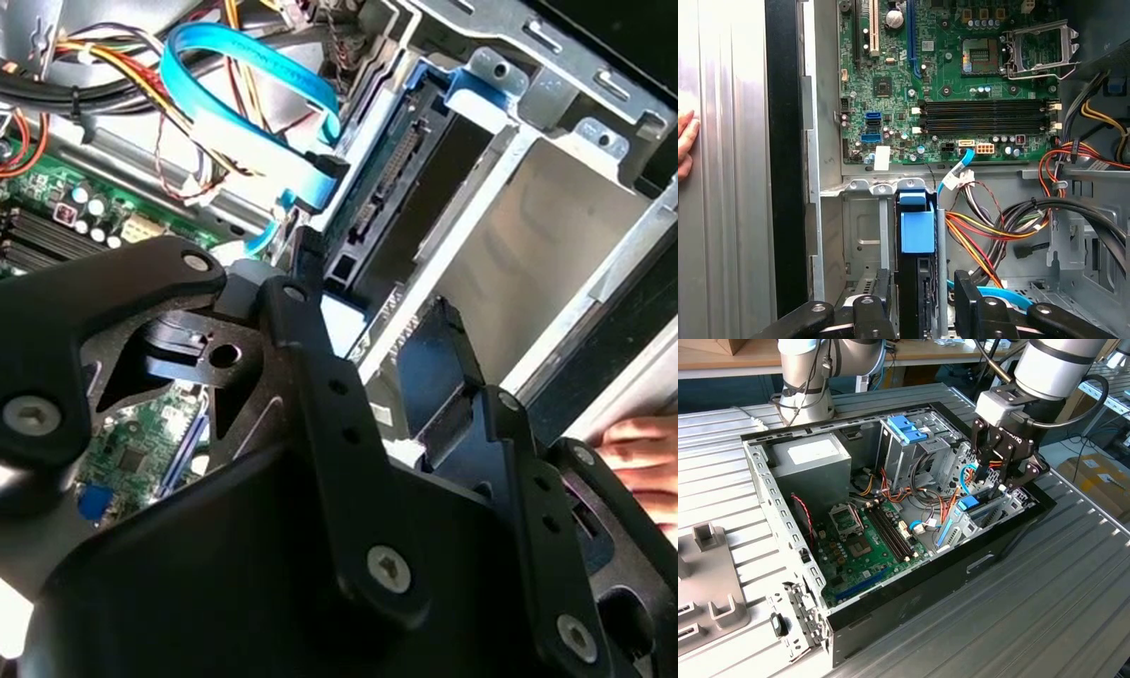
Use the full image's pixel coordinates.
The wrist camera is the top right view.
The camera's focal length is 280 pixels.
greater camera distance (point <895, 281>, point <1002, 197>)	Point <1002, 197>
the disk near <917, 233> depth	178 mm
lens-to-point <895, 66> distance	312 mm
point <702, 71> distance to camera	337 mm
